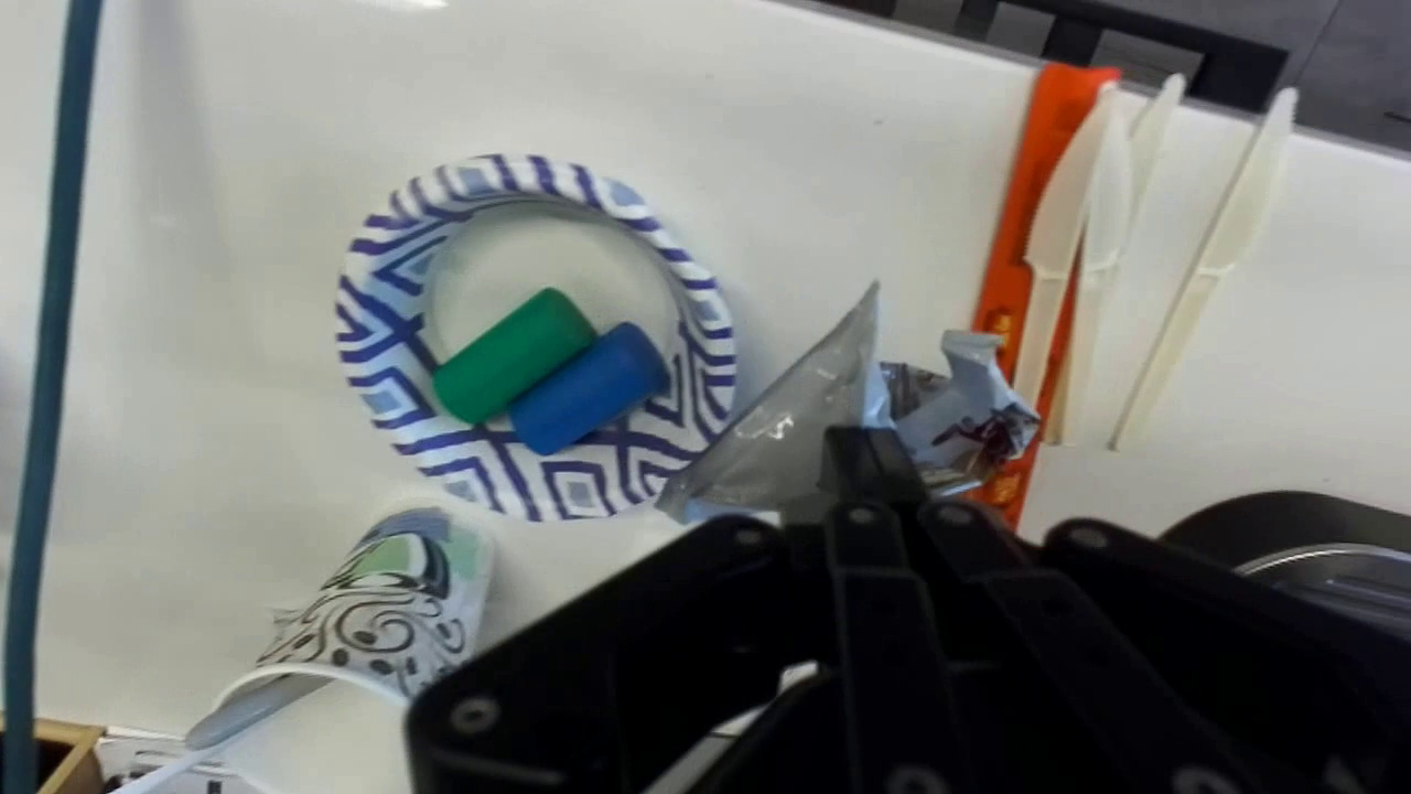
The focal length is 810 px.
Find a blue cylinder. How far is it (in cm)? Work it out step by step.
Pixel: (590, 388)
Opposite edges: (517, 434), (656, 348)
Apparent size = sqrt((656 - 517)^2 + (434 - 348)^2) = 163 px
Real size ≈ 6.7 cm
Distance = focal length * real size / apparent size = 810 * 6.7 / 163 = 33.3 cm
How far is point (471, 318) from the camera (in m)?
0.334
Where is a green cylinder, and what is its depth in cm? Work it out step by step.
Pixel: (513, 355)
Opposite edges: (445, 408), (577, 308)
Apparent size = sqrt((577 - 445)^2 + (408 - 308)^2) = 166 px
Real size ≈ 6.7 cm
Distance = focal length * real size / apparent size = 810 * 6.7 / 166 = 32.7 cm
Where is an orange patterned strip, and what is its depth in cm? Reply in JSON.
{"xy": [1018, 210], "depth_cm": 29.6}
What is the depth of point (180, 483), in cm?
39.0
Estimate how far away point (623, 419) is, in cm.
35.1
